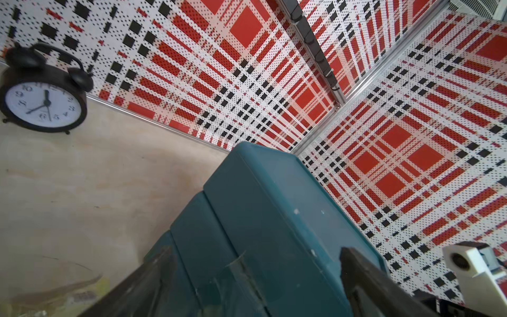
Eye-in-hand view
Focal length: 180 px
Q1. Relative to my fingertips, how far to the side is the black alarm clock (centimeters)? Tell me briefly.
A1. About 30.2cm to the left, I think.

Q2. Tool tip moves 10cm along its heading. Still short of the black alarm clock afterwards? (yes/no)
A2. Yes

